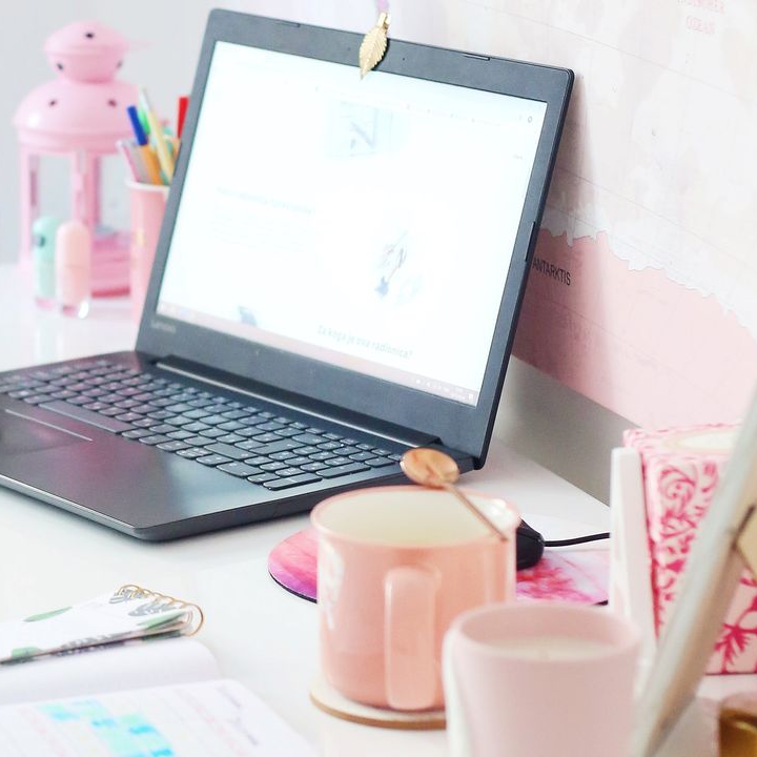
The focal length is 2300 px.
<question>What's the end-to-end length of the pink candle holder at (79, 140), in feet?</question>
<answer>0.8 feet</answer>
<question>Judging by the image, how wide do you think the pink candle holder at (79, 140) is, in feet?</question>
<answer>0.3 feet</answer>
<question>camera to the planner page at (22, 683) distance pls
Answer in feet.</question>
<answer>3.7 feet</answer>
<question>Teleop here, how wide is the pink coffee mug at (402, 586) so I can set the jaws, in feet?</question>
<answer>0.3 feet</answer>
